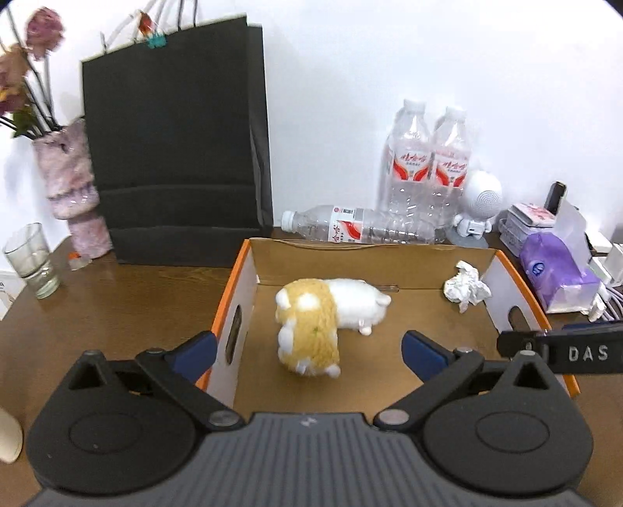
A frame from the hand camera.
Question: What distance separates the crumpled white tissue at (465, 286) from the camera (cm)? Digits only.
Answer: 33.0

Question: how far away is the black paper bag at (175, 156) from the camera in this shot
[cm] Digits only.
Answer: 31.7

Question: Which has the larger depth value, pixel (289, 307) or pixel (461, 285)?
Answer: pixel (461, 285)

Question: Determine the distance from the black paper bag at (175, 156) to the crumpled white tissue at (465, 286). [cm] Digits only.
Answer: 39.9

